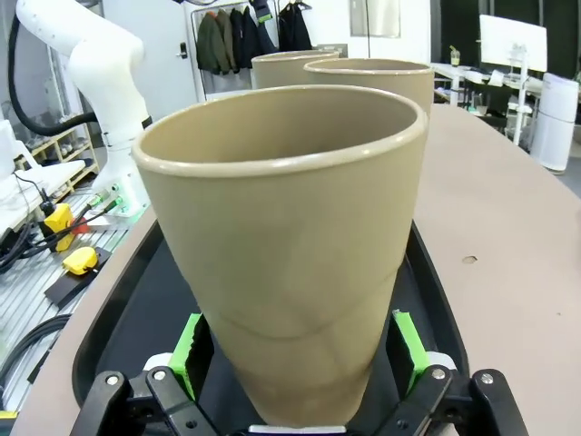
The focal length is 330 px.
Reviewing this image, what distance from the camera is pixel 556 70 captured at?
9.182 ft

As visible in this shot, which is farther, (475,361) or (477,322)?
(477,322)

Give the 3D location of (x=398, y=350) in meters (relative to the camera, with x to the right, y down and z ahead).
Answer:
(0.040, 0.046, 0.114)

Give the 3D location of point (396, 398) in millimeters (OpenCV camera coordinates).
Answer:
(59, 97, 165)

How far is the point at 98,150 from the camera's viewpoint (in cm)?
361.4

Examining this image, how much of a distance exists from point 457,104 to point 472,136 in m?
2.32

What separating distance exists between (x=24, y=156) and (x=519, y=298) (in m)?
1.24

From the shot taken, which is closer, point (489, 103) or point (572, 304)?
point (572, 304)

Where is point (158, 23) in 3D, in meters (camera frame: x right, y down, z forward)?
(-1.594, -2.433, 3.131)

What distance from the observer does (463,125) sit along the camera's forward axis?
0.59 metres

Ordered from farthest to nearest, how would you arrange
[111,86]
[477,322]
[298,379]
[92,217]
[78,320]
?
[92,217], [111,86], [78,320], [477,322], [298,379]

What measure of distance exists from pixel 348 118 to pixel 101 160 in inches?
157.89

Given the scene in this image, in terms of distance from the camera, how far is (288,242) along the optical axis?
63 mm

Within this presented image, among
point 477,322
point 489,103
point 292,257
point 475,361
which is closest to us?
point 292,257

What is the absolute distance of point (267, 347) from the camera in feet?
0.29

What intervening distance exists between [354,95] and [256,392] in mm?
122

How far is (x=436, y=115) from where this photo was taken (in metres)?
0.65

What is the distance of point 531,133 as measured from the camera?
8.126ft

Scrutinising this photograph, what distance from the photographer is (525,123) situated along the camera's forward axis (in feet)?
8.09

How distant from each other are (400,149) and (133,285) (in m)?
0.27

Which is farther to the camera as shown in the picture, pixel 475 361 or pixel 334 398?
pixel 475 361

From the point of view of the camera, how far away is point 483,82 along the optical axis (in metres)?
2.17

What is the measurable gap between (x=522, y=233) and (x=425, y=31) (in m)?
3.95
